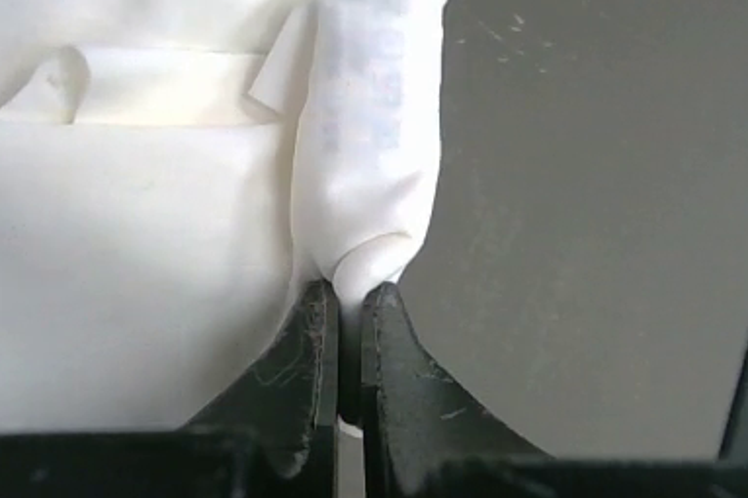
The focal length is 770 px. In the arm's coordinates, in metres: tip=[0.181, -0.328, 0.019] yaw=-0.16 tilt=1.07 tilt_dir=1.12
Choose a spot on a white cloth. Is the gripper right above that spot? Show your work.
White cloth: at (40, 165)
Where the gripper would land: (331, 302)
Gap right in the picture ≈ -0.057 m
Gap up in the picture ≈ 0.022 m
Picture right, in the arm's axes = (cos(yaw), sin(yaw)) = (cos(-0.16), sin(-0.16)) = (0.987, -0.159)
Picture up, in the arm's axes = (-sin(yaw), cos(yaw)) = (0.159, 0.987)
Move = gap right × picture right + gap up × picture up = -0.057 × (0.987, -0.159) + 0.022 × (0.159, 0.987) = (-0.053, 0.031) m
Target = tip + move = (0.181, -0.328) + (-0.053, 0.031) = (0.128, -0.297) m
Length of the move = √((-0.053)² + 0.031²) = 0.061 m
Lined up (within 0.02 m)? 0.061 ≥ 0.02, so no
